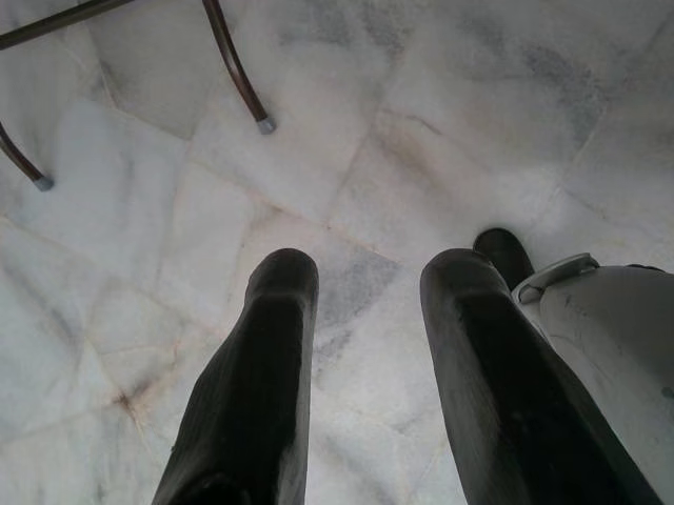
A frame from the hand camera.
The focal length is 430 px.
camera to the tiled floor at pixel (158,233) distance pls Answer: 71.0 cm
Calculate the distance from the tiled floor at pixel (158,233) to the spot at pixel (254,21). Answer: 36.3 cm
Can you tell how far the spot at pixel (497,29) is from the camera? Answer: 55.9 cm
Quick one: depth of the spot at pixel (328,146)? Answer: 62.2 cm
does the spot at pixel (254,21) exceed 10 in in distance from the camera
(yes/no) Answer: yes
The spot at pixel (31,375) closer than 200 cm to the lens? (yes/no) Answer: yes
